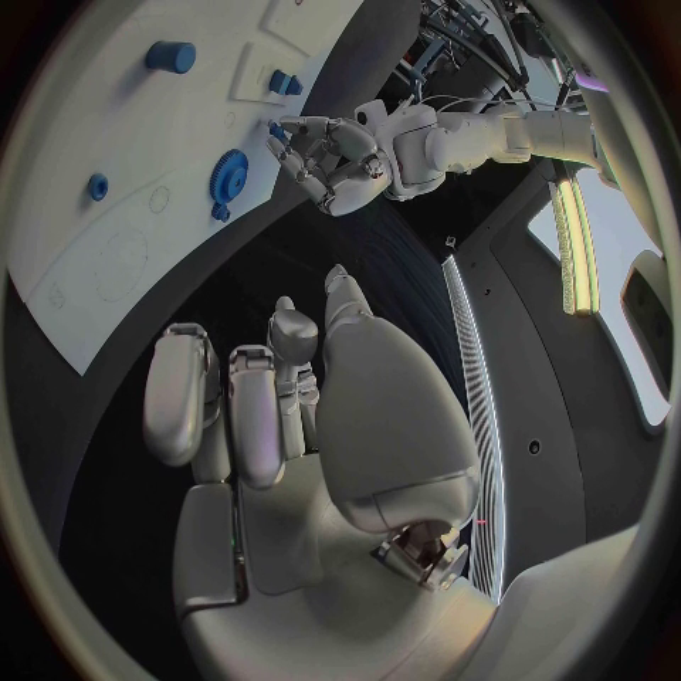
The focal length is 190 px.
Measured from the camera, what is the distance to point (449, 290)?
257.2cm

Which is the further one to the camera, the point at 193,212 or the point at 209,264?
the point at 209,264

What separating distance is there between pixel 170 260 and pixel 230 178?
0.110 m

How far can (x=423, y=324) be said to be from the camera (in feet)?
5.000

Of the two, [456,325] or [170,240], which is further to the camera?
[456,325]

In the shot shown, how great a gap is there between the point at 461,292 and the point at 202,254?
9.503 ft

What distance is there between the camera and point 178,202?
14.1 cm

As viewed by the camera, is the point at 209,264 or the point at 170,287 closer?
the point at 170,287

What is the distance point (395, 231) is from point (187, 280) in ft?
6.989

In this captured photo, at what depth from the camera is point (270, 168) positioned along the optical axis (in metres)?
0.272

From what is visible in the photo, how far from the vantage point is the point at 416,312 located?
151.1cm

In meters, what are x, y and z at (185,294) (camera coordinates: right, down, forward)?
(-0.251, -0.060, 0.258)

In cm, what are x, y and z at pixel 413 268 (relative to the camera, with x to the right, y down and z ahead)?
(82.8, -60.0, 187.9)

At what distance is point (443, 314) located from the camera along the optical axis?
6.579 feet

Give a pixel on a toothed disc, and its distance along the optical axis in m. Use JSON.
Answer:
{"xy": [227, 173], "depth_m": 0.177}

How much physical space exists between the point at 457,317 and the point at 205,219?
2718mm

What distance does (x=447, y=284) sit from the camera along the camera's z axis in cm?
265.1

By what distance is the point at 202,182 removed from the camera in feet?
0.519
